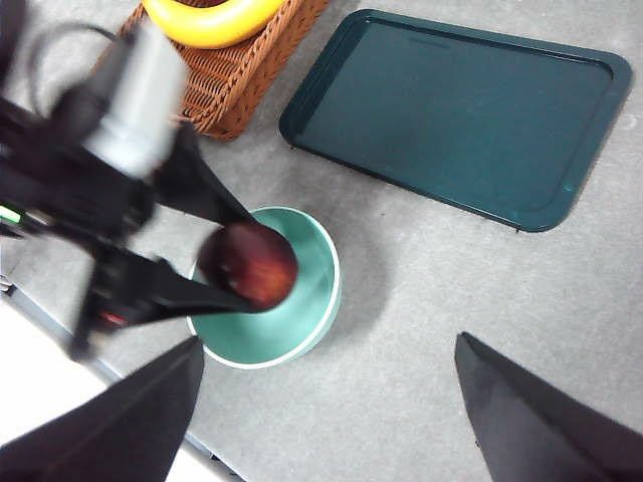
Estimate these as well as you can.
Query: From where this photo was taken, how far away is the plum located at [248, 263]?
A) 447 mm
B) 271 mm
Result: B)
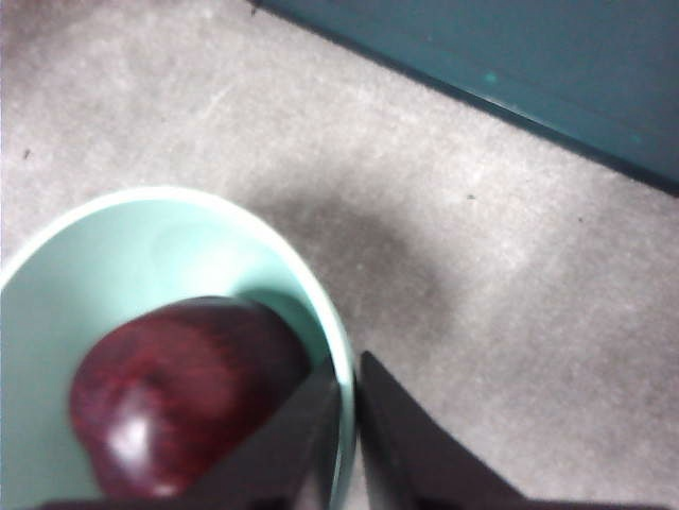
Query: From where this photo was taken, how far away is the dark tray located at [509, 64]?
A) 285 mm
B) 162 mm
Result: B)
